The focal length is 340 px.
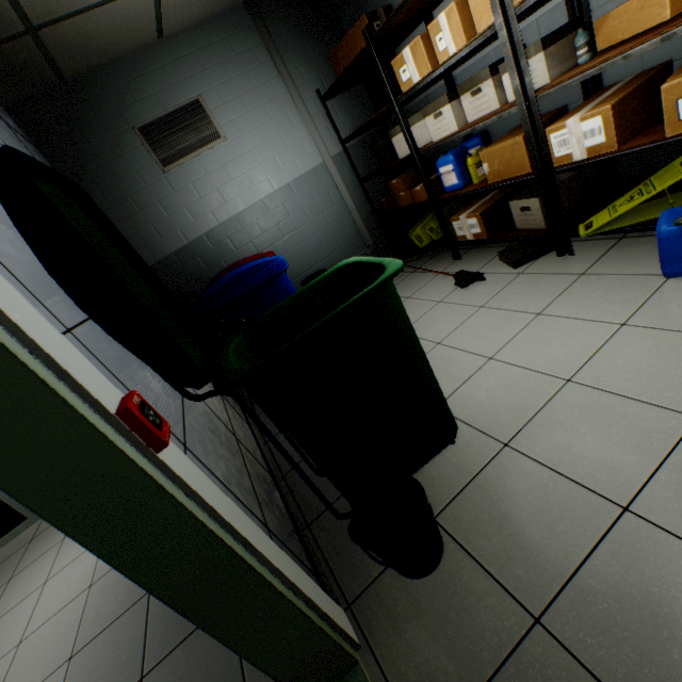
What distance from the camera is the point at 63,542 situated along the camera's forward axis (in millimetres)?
3096

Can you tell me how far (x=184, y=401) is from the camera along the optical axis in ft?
5.11

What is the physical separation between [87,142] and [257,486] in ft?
12.1

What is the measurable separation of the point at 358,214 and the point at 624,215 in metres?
2.91

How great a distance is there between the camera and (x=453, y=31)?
2.46 metres

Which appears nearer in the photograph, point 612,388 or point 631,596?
point 631,596

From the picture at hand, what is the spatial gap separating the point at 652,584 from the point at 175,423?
161 cm

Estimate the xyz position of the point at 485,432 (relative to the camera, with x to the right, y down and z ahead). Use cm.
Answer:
(75, 47, 178)

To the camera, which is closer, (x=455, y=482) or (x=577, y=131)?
(x=455, y=482)

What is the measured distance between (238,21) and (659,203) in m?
4.26

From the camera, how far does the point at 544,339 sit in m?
2.12

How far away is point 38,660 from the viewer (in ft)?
6.75

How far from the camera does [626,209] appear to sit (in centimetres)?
221

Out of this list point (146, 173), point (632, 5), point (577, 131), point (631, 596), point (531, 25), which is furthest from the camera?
point (146, 173)

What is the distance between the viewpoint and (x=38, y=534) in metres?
3.50

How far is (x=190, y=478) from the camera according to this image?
927 mm

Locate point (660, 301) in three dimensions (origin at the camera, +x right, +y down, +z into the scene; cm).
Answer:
(178, -22, 190)

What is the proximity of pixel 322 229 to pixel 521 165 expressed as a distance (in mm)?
2429

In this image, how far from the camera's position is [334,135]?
4.27m

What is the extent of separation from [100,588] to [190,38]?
16.1ft

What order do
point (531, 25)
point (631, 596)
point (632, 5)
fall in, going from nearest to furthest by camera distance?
1. point (631, 596)
2. point (632, 5)
3. point (531, 25)

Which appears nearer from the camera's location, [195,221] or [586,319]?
[586,319]

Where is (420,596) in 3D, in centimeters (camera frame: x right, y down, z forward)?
(31, 98, 132)
